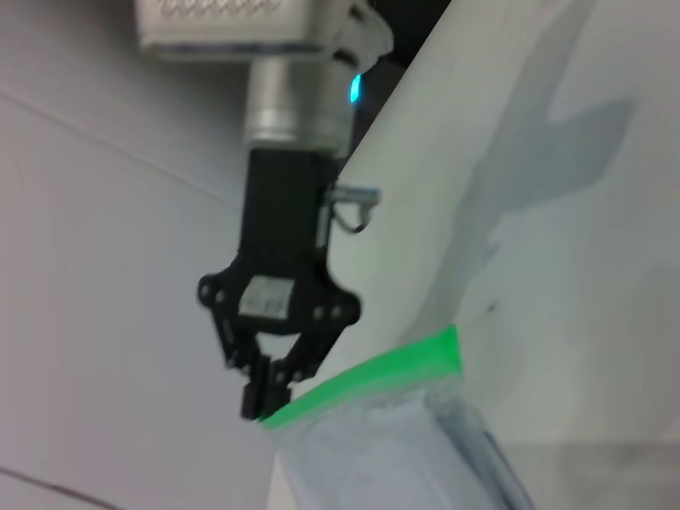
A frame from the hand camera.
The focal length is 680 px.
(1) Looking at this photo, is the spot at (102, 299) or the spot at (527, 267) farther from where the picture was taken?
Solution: The spot at (102, 299)
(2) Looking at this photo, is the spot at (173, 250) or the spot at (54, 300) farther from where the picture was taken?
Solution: The spot at (173, 250)
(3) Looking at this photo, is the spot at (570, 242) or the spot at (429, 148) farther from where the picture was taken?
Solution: The spot at (429, 148)
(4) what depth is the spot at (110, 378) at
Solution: ~22.3 inches
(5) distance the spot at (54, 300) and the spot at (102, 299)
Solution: ~1.7 inches
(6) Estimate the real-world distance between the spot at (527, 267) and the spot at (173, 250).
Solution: ~17.4 inches
